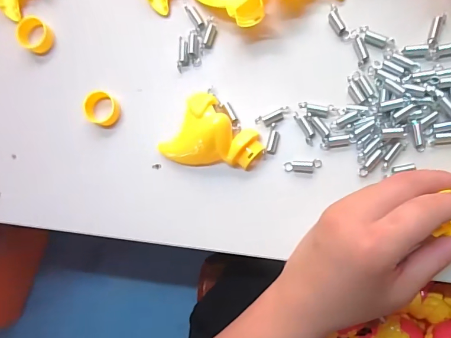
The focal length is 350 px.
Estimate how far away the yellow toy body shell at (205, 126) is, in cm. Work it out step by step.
Endpoints: (186, 104), (263, 153)
Real span ≈ 7.0 cm
Span in pixels = √((263 − 186)² + (153 − 104)²) = 91 px
Distance from the camera = focal length × real span ÷ span in pixels = 350 × 7.0 ÷ 91 = 26.9 cm
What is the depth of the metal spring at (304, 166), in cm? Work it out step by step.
Endpoints: (284, 168), (321, 165)
Real span ≈ 2.8 cm
Span in pixels = √((321 − 284)² + (168 − 165)²) = 37 px
Distance from the camera = focal length × real span ÷ span in pixels = 350 × 2.8 ÷ 37 = 26.5 cm
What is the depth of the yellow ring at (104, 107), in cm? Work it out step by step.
Endpoints: (83, 109), (121, 109)
Real span ≈ 3.0 cm
Span in pixels = 121 − 83 = 38 px
Distance from the camera = focal length × real span ÷ span in pixels = 350 × 3.0 ÷ 38 = 27.6 cm
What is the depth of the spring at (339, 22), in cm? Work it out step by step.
Endpoints: (331, 6), (347, 38)
Real span ≈ 2.7 cm
Span in pixels = √((347 − 331)² + (38 − 6)²) = 36 px
Distance from the camera = focal length × real span ÷ span in pixels = 350 × 2.7 ÷ 36 = 26.3 cm
